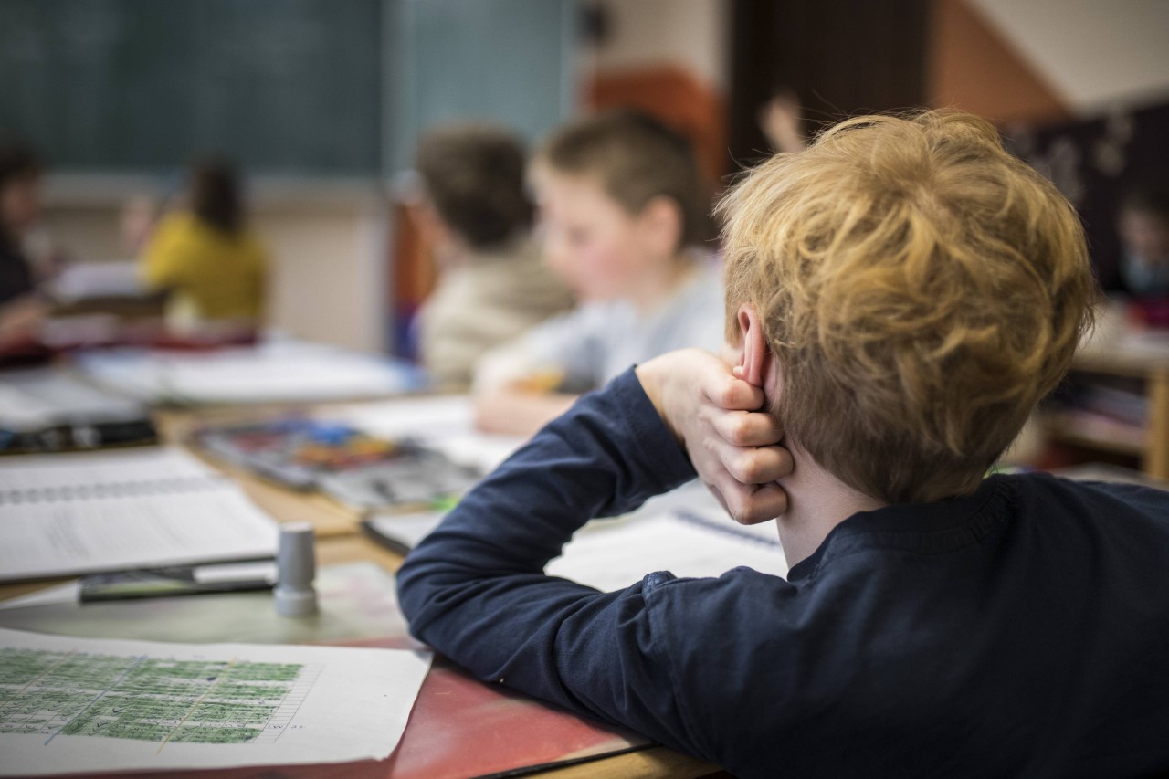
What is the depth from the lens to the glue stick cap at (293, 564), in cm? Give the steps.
Edge pixels: (291, 522), (296, 618)
Actual span across the view: about 7.6 cm
Apparent span = sqrt((296 - 291)^2 + (618 - 522)^2) = 96 px
Focal length: about 1040 px
Depth = focal length * actual span / apparent span = 1040 * 7.6 / 96 = 82.3 cm
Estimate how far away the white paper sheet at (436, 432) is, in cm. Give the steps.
Edge pixels: (320, 409), (493, 469)
Actual span across the view: about 28.0 cm
Apparent span = sqrt((493 - 320)^2 + (469 - 409)^2) = 183 px
Depth = focal length * actual span / apparent span = 1040 * 28.0 / 183 = 159.1 cm
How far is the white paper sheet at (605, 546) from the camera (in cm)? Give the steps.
Edge pixels: (367, 520), (786, 570)
Actual span across the view: about 38.6 cm
Apparent span = sqrt((786 - 367)^2 + (570 - 520)^2) = 422 px
Depth = focal length * actual span / apparent span = 1040 * 38.6 / 422 = 95.1 cm
